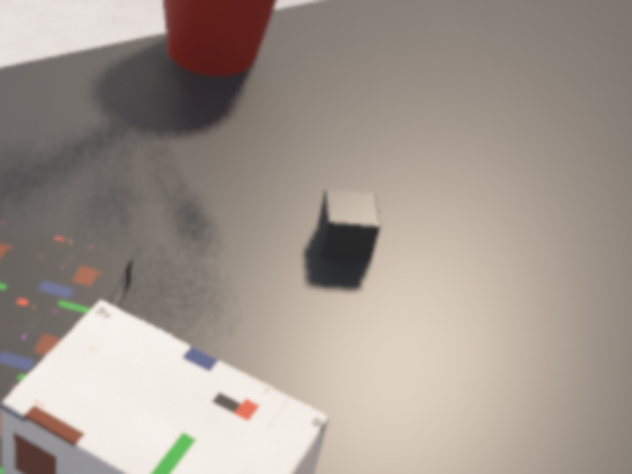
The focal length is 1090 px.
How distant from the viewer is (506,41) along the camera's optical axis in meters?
0.900

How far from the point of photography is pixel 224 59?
0.792 meters

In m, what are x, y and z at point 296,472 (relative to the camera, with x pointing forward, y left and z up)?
(0.356, 0.007, -0.075)

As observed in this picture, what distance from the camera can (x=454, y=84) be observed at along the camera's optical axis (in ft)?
2.760

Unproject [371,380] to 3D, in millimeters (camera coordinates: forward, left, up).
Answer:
(608, -29, -78)

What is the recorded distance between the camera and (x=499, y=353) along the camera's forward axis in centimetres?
63.9

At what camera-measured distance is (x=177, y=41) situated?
0.790 metres

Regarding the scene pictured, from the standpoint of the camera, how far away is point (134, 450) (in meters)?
0.344

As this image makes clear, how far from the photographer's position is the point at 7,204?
663 mm

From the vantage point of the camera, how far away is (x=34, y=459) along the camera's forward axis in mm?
358

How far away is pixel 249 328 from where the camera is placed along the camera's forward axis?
0.621 m
